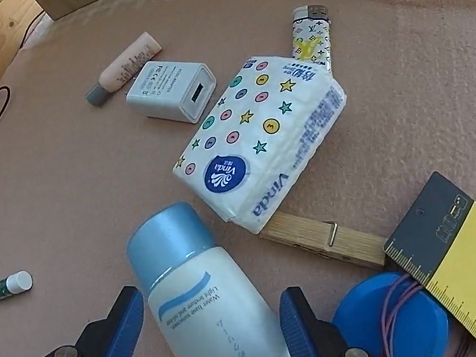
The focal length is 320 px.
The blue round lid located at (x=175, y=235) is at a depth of 5 inches.
